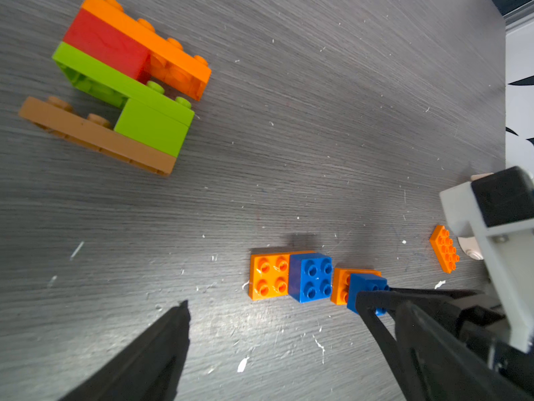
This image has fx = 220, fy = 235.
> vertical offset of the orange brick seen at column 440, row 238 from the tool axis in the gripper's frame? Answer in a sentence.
You'd move 113 mm down.
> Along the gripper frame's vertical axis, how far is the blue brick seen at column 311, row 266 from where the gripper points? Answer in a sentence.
Move the gripper 39 mm down.
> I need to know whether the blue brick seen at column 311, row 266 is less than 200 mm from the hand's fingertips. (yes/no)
yes
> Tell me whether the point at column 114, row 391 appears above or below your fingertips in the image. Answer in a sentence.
In the image, the point at column 114, row 391 is below the fingertips.
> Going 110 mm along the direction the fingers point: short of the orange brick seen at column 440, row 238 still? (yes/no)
yes
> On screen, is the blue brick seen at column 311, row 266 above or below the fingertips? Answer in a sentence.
In the camera image, the blue brick seen at column 311, row 266 is above the fingertips.
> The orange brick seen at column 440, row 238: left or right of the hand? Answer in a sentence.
For the orange brick seen at column 440, row 238, it's right.
